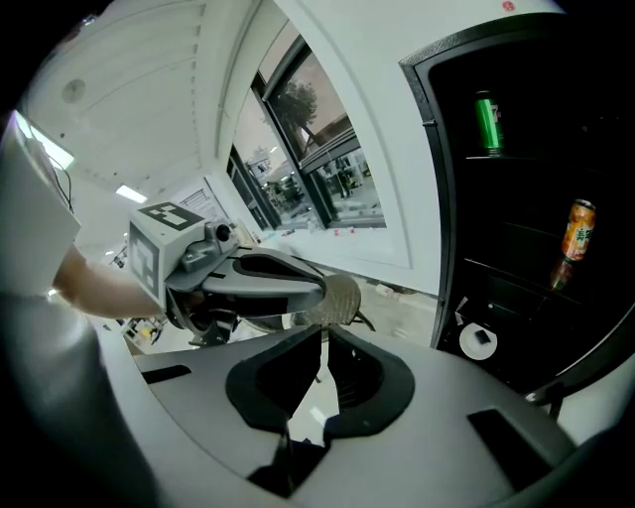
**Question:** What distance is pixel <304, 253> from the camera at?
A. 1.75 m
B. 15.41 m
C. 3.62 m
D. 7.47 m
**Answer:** A

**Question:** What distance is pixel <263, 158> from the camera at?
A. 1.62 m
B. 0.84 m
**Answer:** A

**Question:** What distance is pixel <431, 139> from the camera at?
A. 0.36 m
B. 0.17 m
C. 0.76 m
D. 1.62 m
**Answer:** B

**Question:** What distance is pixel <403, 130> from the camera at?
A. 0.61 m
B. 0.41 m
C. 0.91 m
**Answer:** B

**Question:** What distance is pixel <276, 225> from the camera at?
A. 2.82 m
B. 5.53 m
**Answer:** A

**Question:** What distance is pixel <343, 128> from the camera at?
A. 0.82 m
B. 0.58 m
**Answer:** A

